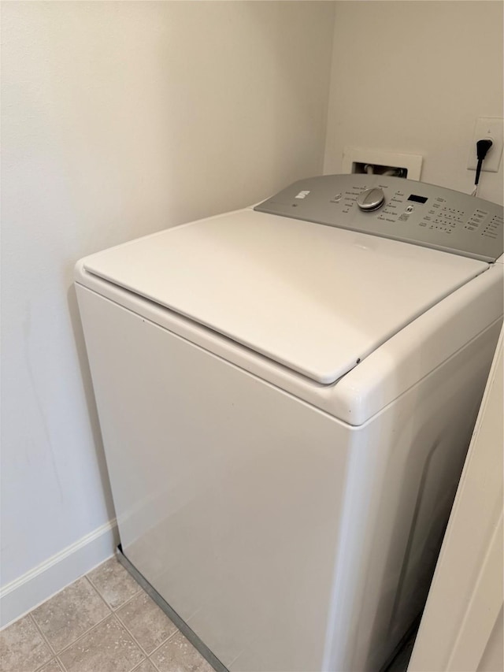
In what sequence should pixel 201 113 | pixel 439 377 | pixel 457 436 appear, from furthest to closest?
pixel 201 113
pixel 457 436
pixel 439 377

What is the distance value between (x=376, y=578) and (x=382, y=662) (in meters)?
0.36

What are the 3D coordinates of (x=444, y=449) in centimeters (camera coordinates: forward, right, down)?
(81, 32, 19)

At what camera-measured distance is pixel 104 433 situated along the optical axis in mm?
1072

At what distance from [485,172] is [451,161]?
83mm

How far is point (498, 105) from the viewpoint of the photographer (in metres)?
1.02

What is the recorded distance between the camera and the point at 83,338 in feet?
3.48

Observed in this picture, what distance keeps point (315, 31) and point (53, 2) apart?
65 cm

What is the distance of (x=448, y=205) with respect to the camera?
0.96m

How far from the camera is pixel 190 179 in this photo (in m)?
1.10

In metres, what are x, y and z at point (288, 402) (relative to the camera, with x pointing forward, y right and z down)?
(0.61, 0.04, 0.08)

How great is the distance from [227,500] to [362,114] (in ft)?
3.24

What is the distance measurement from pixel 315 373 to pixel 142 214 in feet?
2.13

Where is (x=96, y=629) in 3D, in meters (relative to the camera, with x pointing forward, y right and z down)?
(1.15, -0.36, 0.68)

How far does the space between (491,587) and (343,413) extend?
0.77 feet

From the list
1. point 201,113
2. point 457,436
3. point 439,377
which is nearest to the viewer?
point 439,377

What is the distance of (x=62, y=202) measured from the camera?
93 centimetres

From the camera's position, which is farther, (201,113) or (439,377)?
(201,113)

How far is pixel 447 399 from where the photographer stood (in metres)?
0.74

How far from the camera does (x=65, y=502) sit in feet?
3.85

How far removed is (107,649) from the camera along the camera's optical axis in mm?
1108

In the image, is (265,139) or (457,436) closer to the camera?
(457,436)

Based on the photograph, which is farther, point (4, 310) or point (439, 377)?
point (4, 310)
